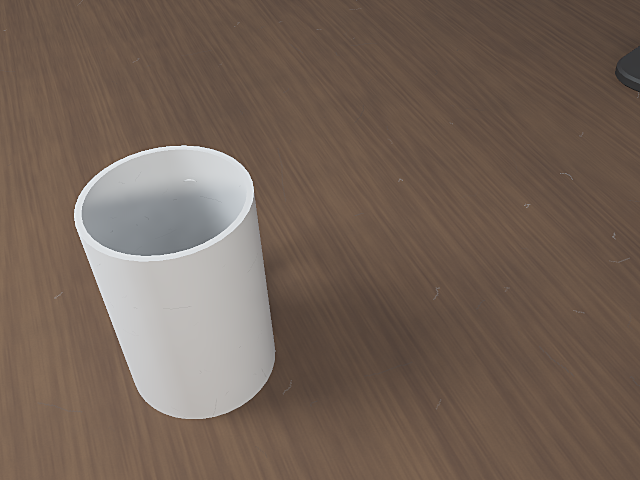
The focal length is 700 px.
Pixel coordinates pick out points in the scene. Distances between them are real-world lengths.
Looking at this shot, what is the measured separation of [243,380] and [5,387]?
12.9cm

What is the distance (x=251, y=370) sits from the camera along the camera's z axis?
341 millimetres

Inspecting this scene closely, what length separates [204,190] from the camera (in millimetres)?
338

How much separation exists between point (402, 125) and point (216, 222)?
220 millimetres

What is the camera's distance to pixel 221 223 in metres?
0.349

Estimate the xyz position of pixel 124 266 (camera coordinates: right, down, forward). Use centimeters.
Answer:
(-7.6, 1.0, 27.4)

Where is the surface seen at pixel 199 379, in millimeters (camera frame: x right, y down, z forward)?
(-56, 65, 324)

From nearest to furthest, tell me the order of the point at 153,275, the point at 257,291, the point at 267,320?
1. the point at 153,275
2. the point at 257,291
3. the point at 267,320

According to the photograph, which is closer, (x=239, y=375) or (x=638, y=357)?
(x=239, y=375)

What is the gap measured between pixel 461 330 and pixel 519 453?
0.248ft

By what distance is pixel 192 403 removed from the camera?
13.25 inches

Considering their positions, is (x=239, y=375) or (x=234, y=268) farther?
(x=239, y=375)

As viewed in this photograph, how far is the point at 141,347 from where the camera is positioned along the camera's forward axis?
31.2 centimetres

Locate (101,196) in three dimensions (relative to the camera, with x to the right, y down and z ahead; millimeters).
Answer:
(-98, -19, 313)

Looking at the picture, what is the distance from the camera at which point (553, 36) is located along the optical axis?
61.2 cm

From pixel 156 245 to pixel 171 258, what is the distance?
0.090 metres

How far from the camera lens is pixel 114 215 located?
325 millimetres

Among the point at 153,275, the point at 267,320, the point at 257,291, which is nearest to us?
the point at 153,275

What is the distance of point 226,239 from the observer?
28.0 cm

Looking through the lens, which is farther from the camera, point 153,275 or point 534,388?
point 534,388

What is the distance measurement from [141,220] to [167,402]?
0.293ft

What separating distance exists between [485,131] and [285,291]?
208mm

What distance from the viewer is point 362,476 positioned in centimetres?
32.0
